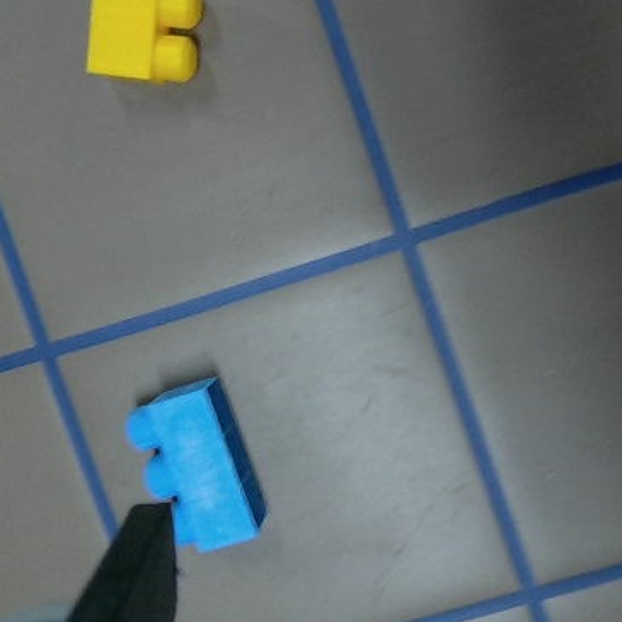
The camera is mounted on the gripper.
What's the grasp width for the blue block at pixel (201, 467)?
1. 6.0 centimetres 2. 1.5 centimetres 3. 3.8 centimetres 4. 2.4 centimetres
1
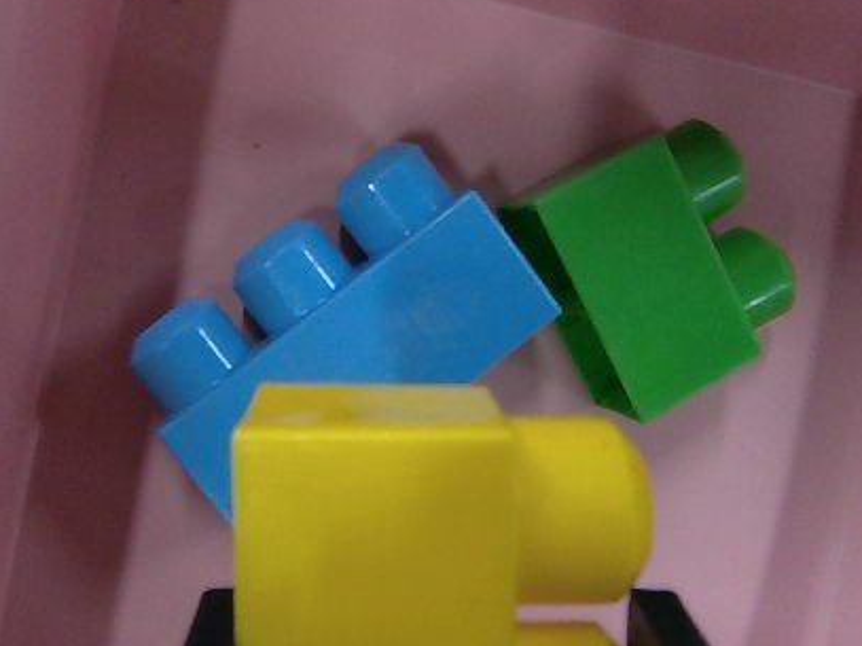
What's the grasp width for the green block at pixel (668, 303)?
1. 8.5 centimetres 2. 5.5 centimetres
2
